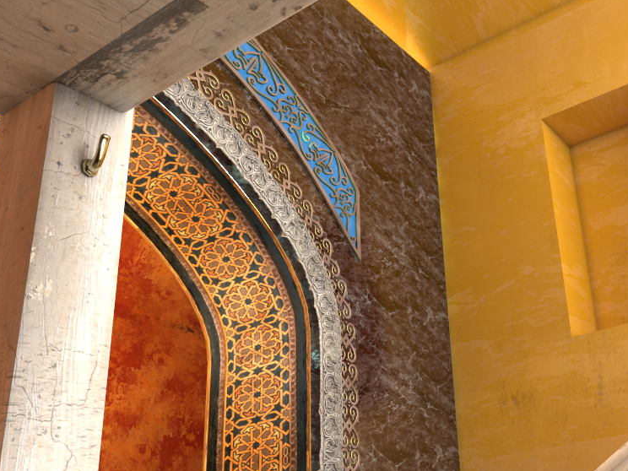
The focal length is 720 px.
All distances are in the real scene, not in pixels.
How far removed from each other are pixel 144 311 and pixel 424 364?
348cm

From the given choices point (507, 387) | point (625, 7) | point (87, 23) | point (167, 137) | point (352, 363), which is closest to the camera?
point (87, 23)

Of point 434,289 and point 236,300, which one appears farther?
point 434,289

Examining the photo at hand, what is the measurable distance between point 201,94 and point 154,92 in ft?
11.9

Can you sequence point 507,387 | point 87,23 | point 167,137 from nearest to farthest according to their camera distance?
point 87,23, point 167,137, point 507,387

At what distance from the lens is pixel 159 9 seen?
174cm

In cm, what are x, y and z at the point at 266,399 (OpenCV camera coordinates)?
(-34, 128, 574)

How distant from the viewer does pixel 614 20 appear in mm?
6993

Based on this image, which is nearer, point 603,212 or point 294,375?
point 294,375

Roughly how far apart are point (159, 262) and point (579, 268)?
4720mm

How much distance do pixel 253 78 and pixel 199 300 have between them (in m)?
1.87

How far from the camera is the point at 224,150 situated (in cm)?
541

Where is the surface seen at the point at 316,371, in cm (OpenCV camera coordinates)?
(4, 104, 556)

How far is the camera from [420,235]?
7.32 metres

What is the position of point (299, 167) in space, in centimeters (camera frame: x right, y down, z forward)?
(-12, -56, 616)

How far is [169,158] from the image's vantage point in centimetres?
561

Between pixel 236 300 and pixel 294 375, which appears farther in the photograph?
pixel 236 300

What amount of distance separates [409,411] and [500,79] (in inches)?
149

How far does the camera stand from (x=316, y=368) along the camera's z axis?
220 inches

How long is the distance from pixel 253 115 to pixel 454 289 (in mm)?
2789

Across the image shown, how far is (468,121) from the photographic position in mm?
7913

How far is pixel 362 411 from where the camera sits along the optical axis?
5.82 m

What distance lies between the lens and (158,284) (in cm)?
880
